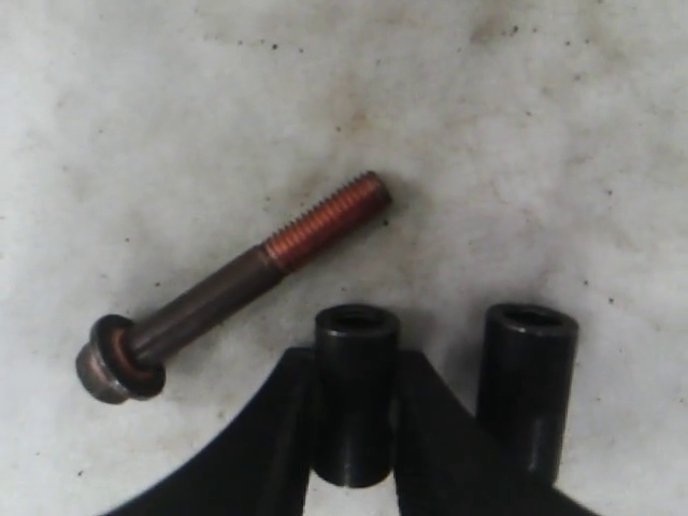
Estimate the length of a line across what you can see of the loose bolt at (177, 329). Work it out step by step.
True size ≈ 6.0 cm
Endpoints: (81, 383), (339, 240)
Apparent size = √((339 − 81)² + (383 − 240)²) = 295 px
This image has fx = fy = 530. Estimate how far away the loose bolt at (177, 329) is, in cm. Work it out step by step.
Depth = focal length × true size ÷ apparent size = 530 × 6.0 ÷ 295 = 10.8 cm
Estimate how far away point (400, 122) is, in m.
0.107
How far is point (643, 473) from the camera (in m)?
0.121
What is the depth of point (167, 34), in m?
0.106
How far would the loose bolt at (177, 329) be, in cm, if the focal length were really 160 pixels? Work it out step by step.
Depth = focal length × true size ÷ apparent size = 160 × 6.0 ÷ 295 = 3.3 cm
